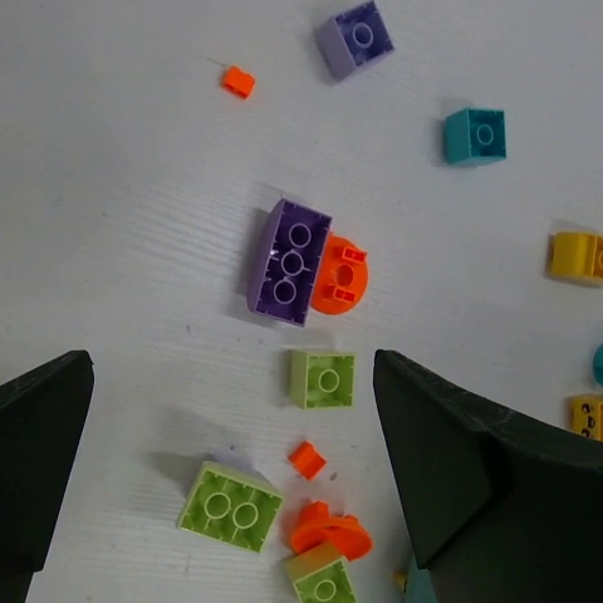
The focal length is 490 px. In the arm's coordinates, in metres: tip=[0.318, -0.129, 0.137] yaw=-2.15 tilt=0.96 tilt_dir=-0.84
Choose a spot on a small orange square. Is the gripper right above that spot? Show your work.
Small orange square: pixel (238, 81)
Where the gripper would land: (157, 344)
Error right in the picture ≈ 0.042 m
Error up in the picture ≈ 0.144 m
Picture right, in the arm's axes = (cos(yaw), sin(yaw)) = (cos(-2.15), sin(-2.15)) = (-0.547, -0.837)
Picture up, in the arm's axes = (-sin(yaw), cos(yaw)) = (0.837, -0.547)
Move = error right * picture right + error up * picture up = 0.042 * (-0.547, -0.837) + 0.144 * (0.837, -0.547) = (0.098, -0.114) m
Target = tip + move = (0.318, -0.129) + (0.098, -0.114) = (0.416, -0.243) m
Length of the move = sqrt(0.098^2 + (-0.114)^2) = 0.150 m
Lined up (within 0.02 m)? 0.150 >= 0.02, so no
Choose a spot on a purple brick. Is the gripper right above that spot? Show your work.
Purple brick: pixel (297, 229)
Where the gripper would land: (157, 344)
Error right in the picture ≈ 0.075 m
Error up in the picture ≈ 0.063 m
Picture right, in the arm's axes = (cos(yaw), sin(yaw)) = (cos(-2.15), sin(-2.15)) = (-0.547, -0.837)
Picture up, in the arm's axes = (-sin(yaw), cos(yaw)) = (0.837, -0.547)
Move = error right * picture right + error up * picture up = 0.075 * (-0.547, -0.837) + 0.063 * (0.837, -0.547) = (0.012, -0.097) m
Target = tip + move = (0.318, -0.129) + (0.012, -0.097) = (0.330, -0.226) m
Length of the move = sqrt(0.012^2 + (-0.097)^2) = 0.098 m
Lined up (within 0.02 m)? 0.098 >= 0.02, so no
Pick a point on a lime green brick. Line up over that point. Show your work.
Lime green brick: pixel (233, 508)
Where the gripper would land: (157, 344)
Error right in the picture ≈ 0.030 m
Error up in the picture ≈ -0.079 m
Picture right, in the arm's axes = (cos(yaw), sin(yaw)) = (cos(-2.15), sin(-2.15)) = (-0.547, -0.837)
Picture up, in the arm's axes = (-sin(yaw), cos(yaw)) = (0.837, -0.547)
Move = error right * picture right + error up * picture up = 0.030 * (-0.547, -0.837) + (-0.079) * (0.837, -0.547) = (-0.083, 0.018) m
Target = tip + move = (0.318, -0.129) + (-0.083, 0.018) = (0.235, -0.111) m
Length of the move = sqrt((-0.083)^2 + 0.018^2) = 0.085 m
Lined up before moving (within 0.02 m)? 0.085 >= 0.02, so no
